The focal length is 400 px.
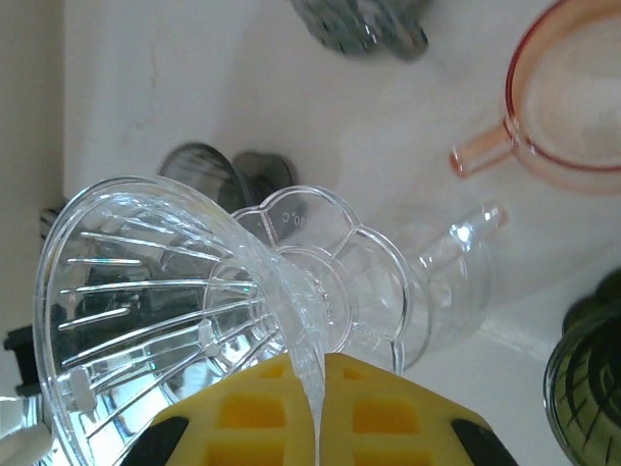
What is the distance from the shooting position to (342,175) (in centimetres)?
32.4

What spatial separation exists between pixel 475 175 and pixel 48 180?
66.0cm

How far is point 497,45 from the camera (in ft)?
0.808

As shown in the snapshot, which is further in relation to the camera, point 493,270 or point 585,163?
point 493,270

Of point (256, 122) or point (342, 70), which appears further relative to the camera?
point (256, 122)

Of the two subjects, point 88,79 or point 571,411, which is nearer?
point 571,411

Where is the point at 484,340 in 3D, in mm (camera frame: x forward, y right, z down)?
(280, 122, 75)

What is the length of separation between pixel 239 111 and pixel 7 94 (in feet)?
1.383

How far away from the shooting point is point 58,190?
25.52 inches

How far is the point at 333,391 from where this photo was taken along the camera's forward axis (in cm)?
7.2

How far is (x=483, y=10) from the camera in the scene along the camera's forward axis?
24.7cm

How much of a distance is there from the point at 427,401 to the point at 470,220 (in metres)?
0.226

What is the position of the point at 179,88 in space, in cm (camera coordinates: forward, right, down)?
(41.7, -13.7, -15.2)

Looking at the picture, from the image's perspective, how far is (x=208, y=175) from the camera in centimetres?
34.3

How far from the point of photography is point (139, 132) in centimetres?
46.8

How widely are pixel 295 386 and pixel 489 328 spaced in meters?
0.242

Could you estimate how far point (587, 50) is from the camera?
221 millimetres
